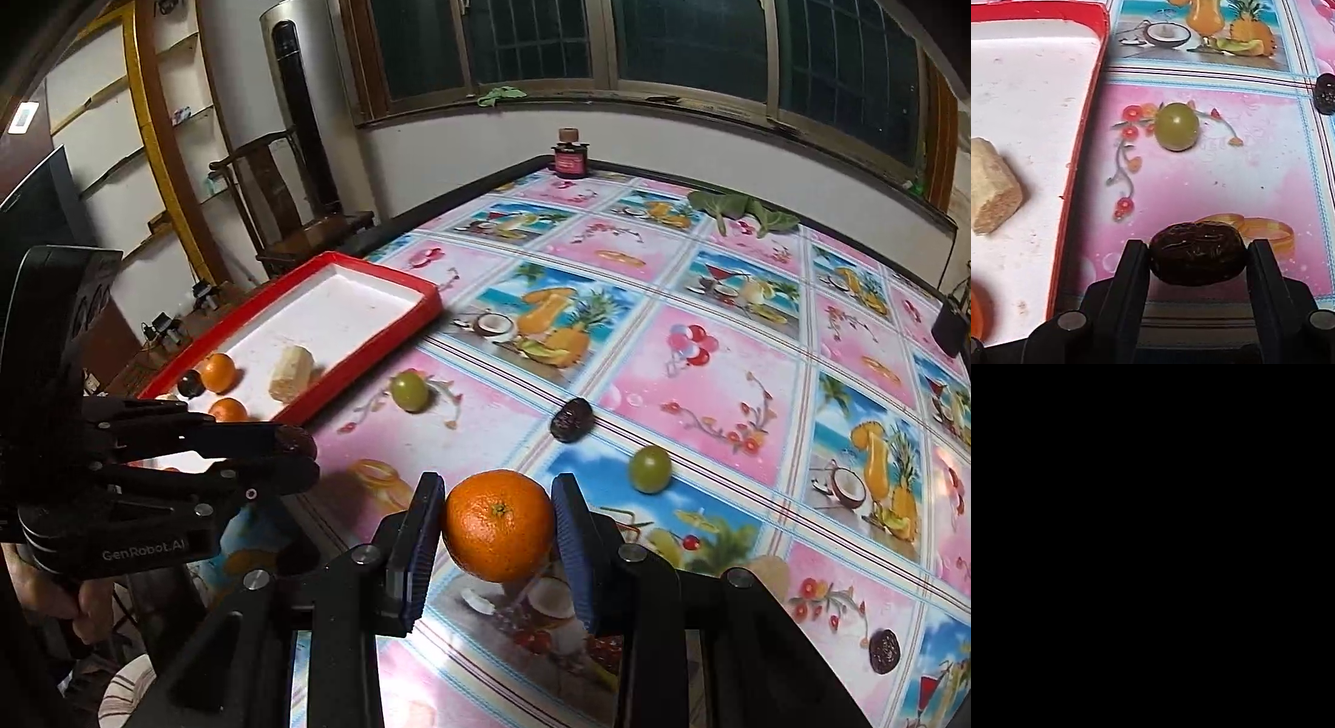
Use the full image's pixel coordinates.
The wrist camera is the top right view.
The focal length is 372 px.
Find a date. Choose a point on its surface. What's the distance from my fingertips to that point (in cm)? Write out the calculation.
Where the fingertips would meet: at (1196, 251), depth ~ 13.1 cm
Date: at (1199, 254), depth ~ 11.5 cm
Ahead = object depth - fingertip depth = 11.5 - 13.1 = -1.6 cm
Right of the fingertips ~ 0.1 cm
Down from the fingertips ~ -0.3 cm
Distance = sqrt(ahead**2 + right**2 + down**2) = sqrt((-1.6)**2 + 0.1**2 + (-0.3)**2) = 1.6 cm
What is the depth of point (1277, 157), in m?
0.206
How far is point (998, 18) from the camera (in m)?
0.220
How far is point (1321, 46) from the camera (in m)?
0.270
